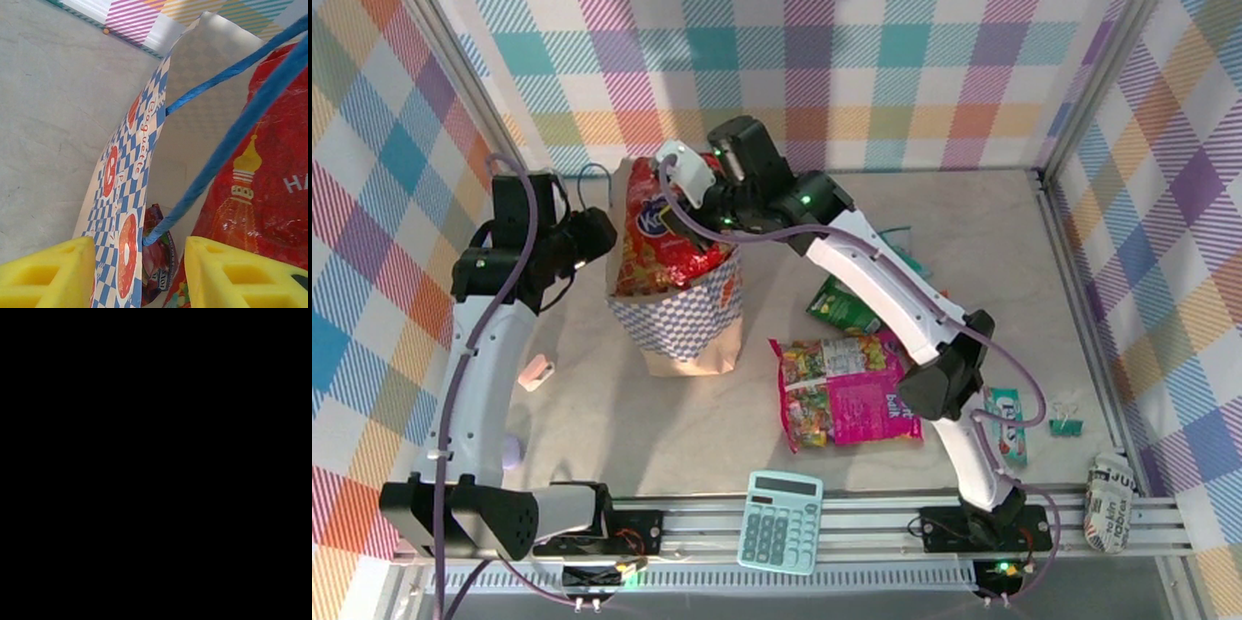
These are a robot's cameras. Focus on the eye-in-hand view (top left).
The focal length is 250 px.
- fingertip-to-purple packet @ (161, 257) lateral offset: right 33 mm
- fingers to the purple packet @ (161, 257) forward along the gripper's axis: 189 mm
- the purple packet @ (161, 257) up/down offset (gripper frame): down 215 mm
